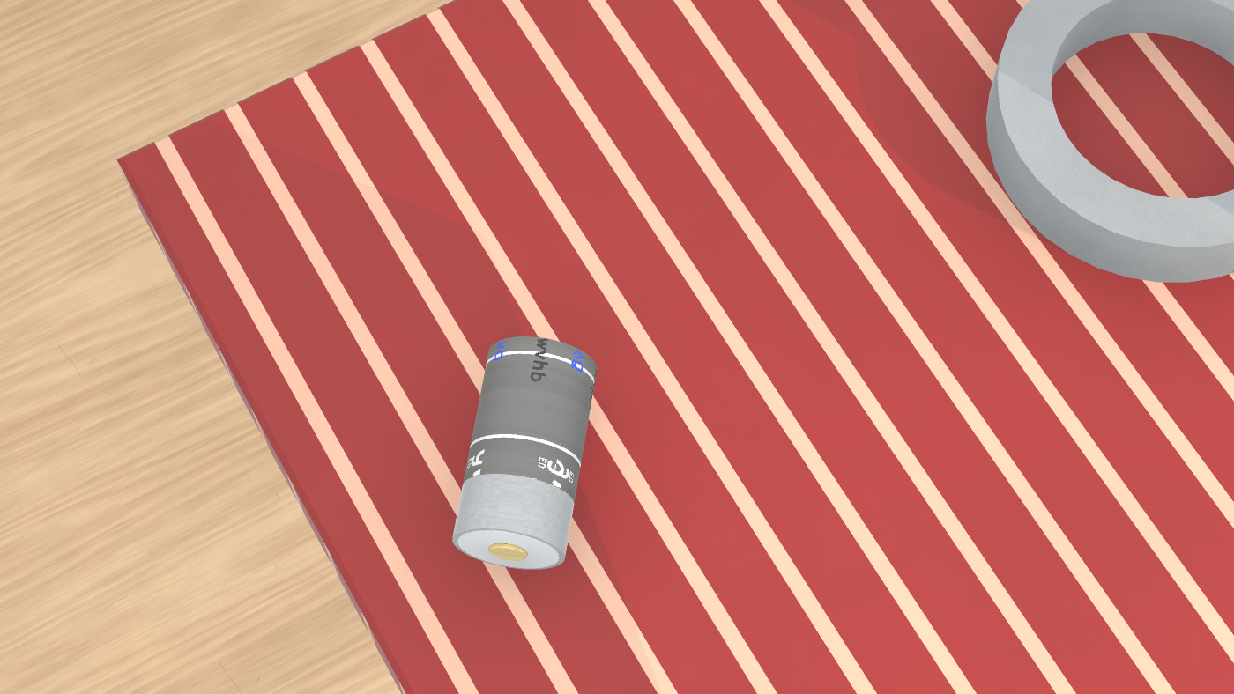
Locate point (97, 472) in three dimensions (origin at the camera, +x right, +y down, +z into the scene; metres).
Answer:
(-0.342, 0.083, 1.400)

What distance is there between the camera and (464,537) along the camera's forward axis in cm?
61.0

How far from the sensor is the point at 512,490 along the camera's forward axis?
604 millimetres

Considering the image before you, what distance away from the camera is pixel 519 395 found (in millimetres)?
617

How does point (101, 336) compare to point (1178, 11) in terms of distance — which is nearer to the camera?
point (1178, 11)

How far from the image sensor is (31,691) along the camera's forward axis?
4.390 ft

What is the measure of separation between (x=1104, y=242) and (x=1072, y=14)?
0.079 m

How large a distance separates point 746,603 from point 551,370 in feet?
0.292

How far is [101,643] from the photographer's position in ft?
4.433

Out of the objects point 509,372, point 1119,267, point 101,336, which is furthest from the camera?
point 101,336

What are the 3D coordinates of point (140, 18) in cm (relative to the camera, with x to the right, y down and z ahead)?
(-34.7, -24.0, 155.1)

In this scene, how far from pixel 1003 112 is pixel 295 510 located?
814 millimetres

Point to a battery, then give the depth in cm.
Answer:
(525, 454), 60.9 cm

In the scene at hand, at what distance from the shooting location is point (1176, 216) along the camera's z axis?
65.0 centimetres

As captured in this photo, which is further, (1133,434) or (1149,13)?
(1149,13)

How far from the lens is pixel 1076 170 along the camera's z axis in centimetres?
65.8

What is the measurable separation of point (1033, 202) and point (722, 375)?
113mm

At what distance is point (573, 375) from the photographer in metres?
0.624
